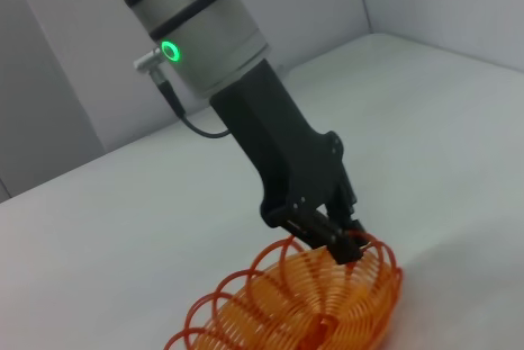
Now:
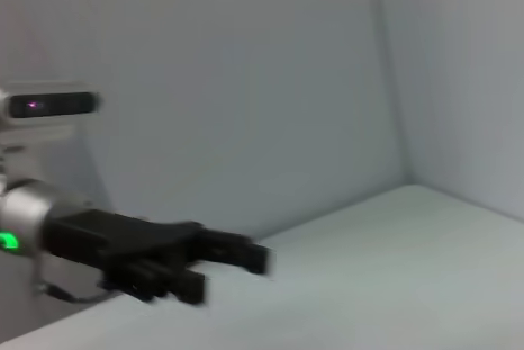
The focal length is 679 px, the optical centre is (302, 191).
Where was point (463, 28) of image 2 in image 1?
out of view
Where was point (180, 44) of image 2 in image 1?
out of view
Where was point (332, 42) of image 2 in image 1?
out of view
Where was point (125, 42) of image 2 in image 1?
out of view
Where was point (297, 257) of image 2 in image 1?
hidden
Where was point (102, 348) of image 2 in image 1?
[68, 219]
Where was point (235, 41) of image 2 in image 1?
out of view
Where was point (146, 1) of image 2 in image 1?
out of view
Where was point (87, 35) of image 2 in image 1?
out of view
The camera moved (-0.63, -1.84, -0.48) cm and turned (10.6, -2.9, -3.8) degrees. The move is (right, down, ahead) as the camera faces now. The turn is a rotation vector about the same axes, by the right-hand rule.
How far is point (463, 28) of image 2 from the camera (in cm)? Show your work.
Match in image 1: out of view, so can't triangulate
Depth by eye ≈ 78.1 cm
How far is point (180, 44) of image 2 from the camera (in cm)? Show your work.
Match in image 1: out of view, so can't triangulate
Depth by eye ≈ 88.5 cm
